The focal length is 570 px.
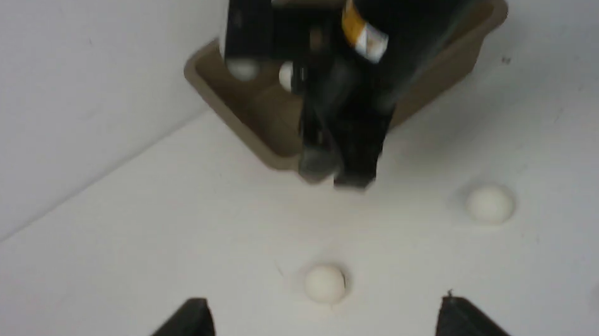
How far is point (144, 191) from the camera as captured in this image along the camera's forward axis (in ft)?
2.227

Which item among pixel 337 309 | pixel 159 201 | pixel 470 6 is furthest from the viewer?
pixel 159 201

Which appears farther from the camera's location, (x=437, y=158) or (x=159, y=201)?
(x=159, y=201)

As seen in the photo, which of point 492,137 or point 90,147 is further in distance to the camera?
point 90,147

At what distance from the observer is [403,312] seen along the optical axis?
517mm

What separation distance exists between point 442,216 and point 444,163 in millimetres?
65

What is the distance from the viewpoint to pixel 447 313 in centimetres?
10.5

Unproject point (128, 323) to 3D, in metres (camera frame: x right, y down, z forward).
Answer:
(-0.174, 0.159, 0.580)

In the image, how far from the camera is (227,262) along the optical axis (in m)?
0.595

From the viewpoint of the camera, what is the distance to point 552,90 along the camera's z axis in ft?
2.043

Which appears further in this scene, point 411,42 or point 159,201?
point 159,201

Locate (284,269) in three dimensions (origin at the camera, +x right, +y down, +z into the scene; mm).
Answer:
(-15, 103, 573)

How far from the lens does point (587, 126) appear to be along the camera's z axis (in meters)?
0.586

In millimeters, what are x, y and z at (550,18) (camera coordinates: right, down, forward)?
(300, -178, 686)

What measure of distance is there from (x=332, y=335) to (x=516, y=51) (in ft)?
1.296

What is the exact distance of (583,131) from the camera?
584 mm

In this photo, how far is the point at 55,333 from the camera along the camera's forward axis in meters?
0.595

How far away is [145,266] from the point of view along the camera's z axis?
61.7cm

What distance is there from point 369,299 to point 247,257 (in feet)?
0.454

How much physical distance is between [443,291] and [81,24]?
0.436 metres

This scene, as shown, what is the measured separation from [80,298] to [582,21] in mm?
649

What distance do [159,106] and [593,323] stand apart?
0.513 metres

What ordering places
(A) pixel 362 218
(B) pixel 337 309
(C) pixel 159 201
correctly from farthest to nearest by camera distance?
(C) pixel 159 201 → (A) pixel 362 218 → (B) pixel 337 309
